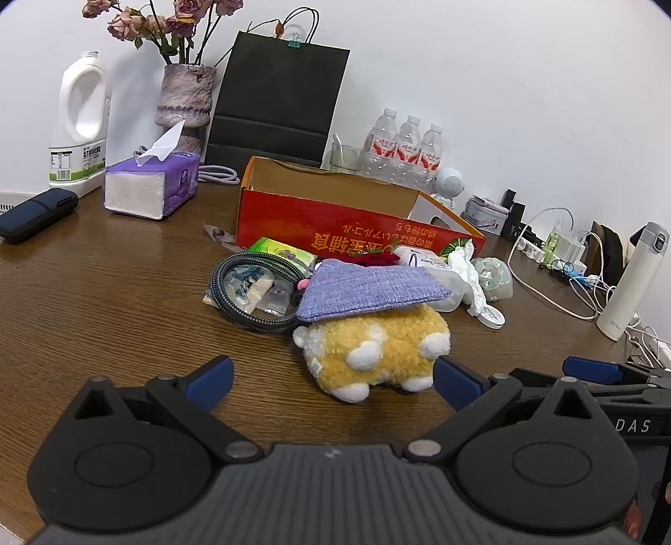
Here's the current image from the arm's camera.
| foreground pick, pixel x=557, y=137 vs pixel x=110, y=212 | pixel x=110, y=212 |
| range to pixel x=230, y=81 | 0.531 meters |
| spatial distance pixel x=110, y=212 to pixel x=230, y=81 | 0.380 meters |
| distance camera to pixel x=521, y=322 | 0.371 meters |
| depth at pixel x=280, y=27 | 0.518 meters |
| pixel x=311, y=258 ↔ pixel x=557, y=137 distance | 0.946 meters |
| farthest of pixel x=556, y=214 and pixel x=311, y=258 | pixel x=556, y=214 |
